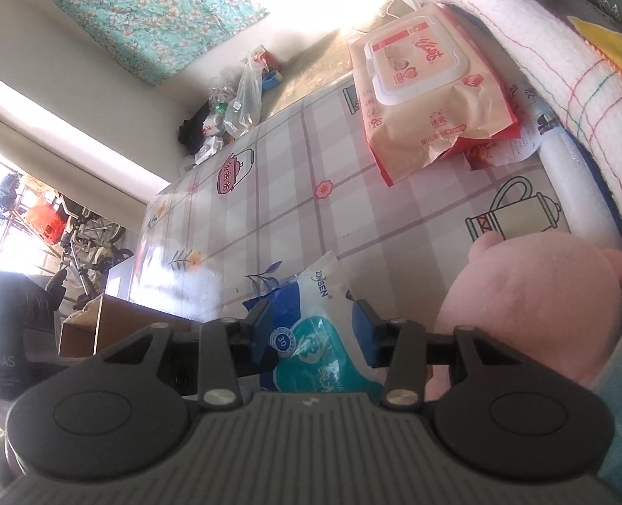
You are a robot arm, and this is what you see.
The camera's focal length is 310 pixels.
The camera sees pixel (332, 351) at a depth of 0.189 m.
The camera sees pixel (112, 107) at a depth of 1.338 m.
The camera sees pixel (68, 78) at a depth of 1.086 m.
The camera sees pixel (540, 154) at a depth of 0.169 m.
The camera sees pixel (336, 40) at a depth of 1.333 m.
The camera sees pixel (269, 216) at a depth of 0.341 m.
